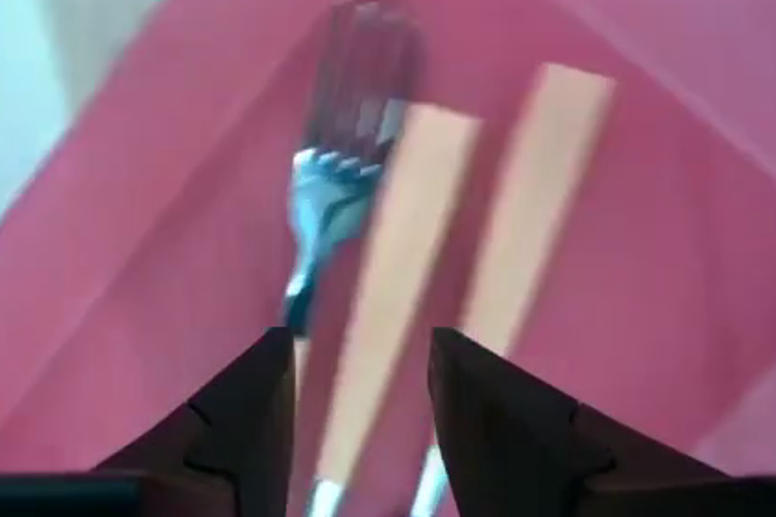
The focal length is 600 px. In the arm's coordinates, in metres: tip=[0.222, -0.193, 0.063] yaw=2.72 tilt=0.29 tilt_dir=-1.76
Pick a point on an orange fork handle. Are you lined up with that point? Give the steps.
Orange fork handle: at (385, 283)
Going straight down, the gripper lands at: (358, 304)
Error right in the picture ≈ 0.008 m
Error up in the picture ≈ 0.007 m
Picture right, in the arm's axes = (cos(yaw), sin(yaw)) = (cos(2.72), sin(2.72)) = (-0.912, 0.409)
Picture up, in the arm's axes = (-sin(yaw), cos(yaw)) = (-0.409, -0.912)
Move = error right · picture right + error up · picture up = 0.008 · (-0.912, 0.409) + 0.007 · (-0.409, -0.912) = (-0.010, -0.003) m
Goal = tip + move = (0.222, -0.193) + (-0.010, -0.003) = (0.212, -0.196) m
Length of the move = √((-0.010)² + (-0.003)²) = 0.010 m
Lined up (within 0.02 m)? 0.010 < 0.02, so yes
